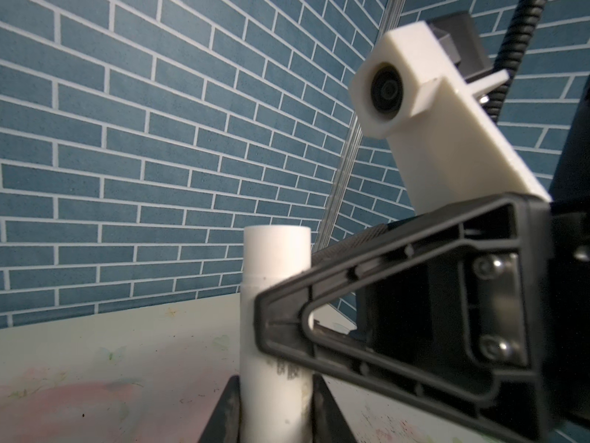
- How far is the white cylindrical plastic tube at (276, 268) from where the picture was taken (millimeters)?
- 75 mm.
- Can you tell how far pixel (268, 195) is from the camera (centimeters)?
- 68.1 cm.
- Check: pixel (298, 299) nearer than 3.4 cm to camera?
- No.
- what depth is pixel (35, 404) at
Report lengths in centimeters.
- 28.0 cm.
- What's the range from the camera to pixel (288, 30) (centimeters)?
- 57.9 cm.
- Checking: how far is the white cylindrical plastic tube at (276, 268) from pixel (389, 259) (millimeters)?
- 36 mm.
